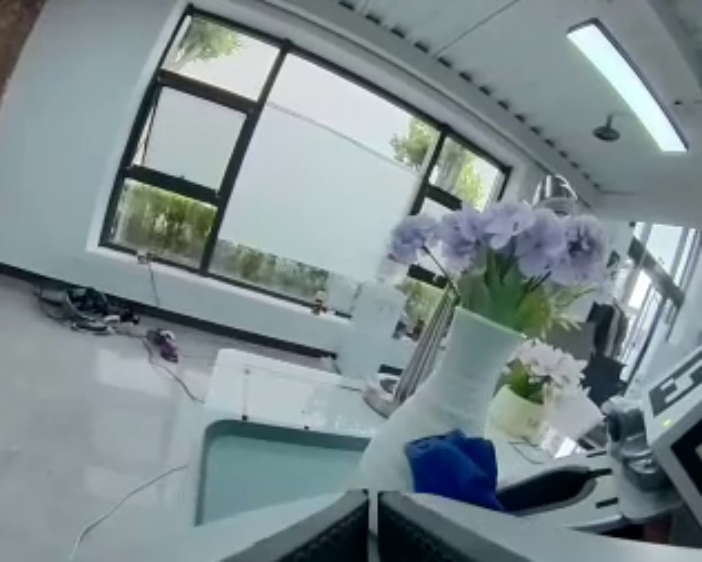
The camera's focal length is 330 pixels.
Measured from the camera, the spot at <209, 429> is 0.3 meters away.
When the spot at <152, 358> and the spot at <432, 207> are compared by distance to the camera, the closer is the spot at <152, 358>.
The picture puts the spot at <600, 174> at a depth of 3.2 meters.
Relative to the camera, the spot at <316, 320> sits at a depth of 2.9 meters.
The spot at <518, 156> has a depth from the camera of 3.3 meters.
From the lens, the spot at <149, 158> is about 2.6 meters away.
